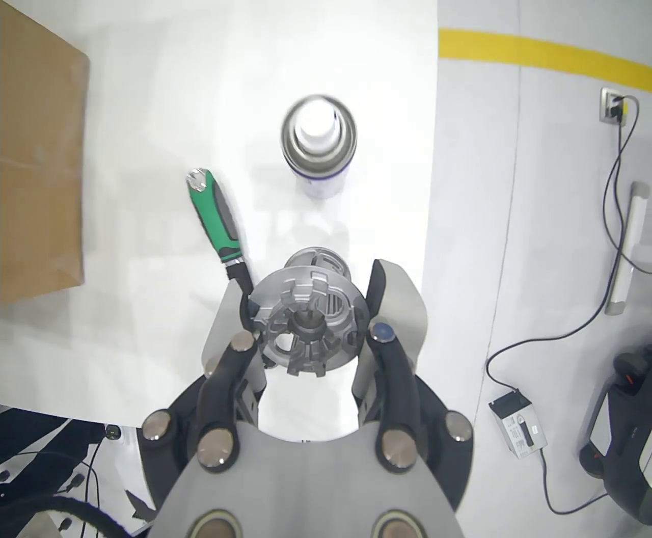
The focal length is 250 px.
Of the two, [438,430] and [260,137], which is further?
[260,137]

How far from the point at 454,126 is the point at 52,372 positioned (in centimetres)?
111.3

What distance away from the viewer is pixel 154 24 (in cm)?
21.8

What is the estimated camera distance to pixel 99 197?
9.87 inches

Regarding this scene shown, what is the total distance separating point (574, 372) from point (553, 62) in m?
1.159

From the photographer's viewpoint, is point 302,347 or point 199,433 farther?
point 302,347

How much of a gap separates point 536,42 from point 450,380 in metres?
1.248

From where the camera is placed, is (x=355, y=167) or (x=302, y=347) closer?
(x=302, y=347)

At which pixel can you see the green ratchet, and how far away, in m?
(213, 218), 0.222 m

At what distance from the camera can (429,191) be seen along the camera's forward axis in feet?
0.755

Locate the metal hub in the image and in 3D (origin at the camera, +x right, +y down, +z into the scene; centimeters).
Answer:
[303, 326], at (-0.6, 2.9, 11.2)

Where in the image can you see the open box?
[36,153]

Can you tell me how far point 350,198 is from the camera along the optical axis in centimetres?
23.6

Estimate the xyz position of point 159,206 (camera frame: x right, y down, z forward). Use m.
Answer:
(-0.163, -0.058, 0.249)

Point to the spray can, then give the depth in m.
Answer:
(318, 149), 0.130 m

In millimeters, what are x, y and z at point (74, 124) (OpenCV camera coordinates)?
(-243, -140, 227)

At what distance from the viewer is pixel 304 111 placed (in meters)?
0.119

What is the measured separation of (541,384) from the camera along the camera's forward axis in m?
0.887

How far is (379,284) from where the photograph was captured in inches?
4.21

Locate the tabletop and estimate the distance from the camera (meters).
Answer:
(152, 77), 0.227 meters

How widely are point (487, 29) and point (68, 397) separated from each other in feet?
4.579

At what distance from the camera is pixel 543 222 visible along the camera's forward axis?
81.3cm
